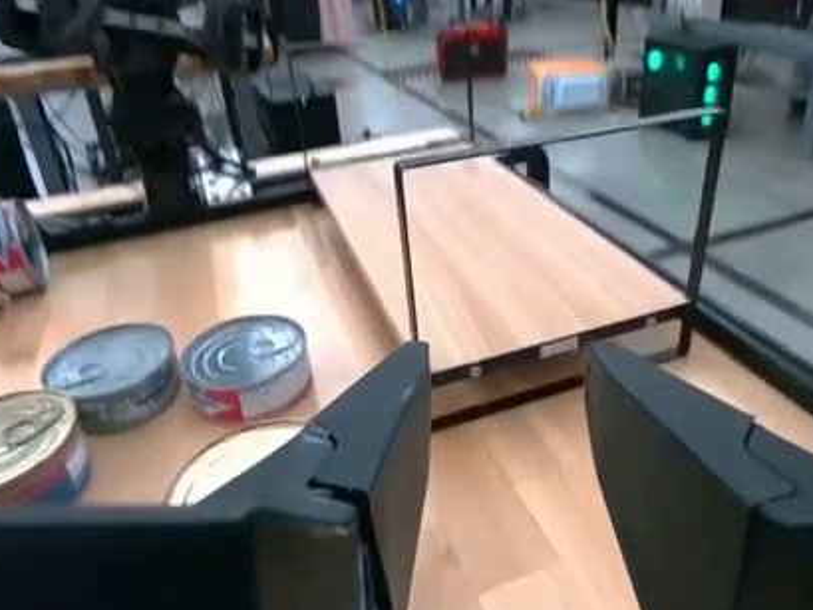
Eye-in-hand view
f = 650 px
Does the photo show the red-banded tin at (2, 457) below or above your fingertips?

Below.

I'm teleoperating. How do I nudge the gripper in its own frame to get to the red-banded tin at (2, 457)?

25.1 cm to the left, 16.8 cm down and 19.3 cm forward.

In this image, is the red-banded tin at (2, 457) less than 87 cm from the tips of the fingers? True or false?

True.

